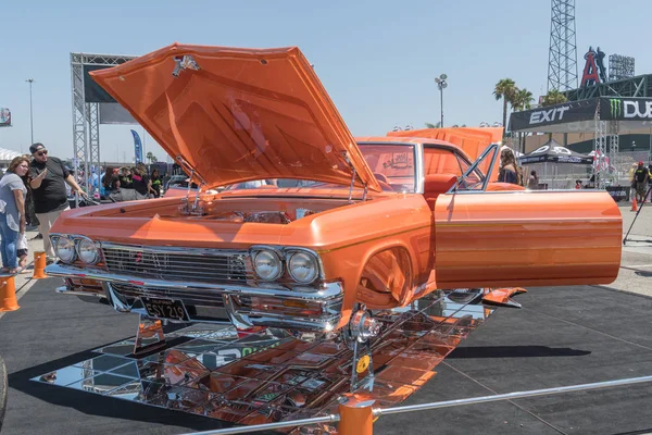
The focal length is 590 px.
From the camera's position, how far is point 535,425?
320 centimetres

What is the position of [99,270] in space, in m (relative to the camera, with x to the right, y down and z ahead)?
(-1.37, 0.32, 3.59)

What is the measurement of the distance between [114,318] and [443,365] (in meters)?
3.27

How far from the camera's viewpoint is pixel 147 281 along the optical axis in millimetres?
3330

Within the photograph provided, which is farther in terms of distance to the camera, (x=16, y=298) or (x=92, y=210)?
(x=16, y=298)

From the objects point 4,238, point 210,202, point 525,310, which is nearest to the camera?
point 210,202

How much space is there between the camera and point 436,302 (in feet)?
20.1

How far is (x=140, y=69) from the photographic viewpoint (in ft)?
12.0

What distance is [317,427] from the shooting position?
3.17m

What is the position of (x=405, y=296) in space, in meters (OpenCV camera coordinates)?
(0.51, 0.50, 3.76)

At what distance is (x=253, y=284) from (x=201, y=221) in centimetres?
57

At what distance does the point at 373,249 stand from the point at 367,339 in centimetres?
54

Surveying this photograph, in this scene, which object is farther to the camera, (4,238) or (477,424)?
(4,238)

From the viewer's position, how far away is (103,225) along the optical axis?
3592 mm

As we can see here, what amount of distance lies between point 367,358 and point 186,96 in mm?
2028

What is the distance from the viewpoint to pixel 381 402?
3461mm

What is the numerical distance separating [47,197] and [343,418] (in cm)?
682

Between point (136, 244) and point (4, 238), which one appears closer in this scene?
point (136, 244)

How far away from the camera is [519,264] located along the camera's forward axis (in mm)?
3764

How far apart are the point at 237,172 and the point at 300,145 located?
0.84 meters

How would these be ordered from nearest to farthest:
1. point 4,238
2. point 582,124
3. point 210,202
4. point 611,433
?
point 611,433 → point 210,202 → point 4,238 → point 582,124

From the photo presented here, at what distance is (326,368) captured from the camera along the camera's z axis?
4109mm

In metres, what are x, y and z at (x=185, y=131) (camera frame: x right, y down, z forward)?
(-1.00, -0.61, 4.20)
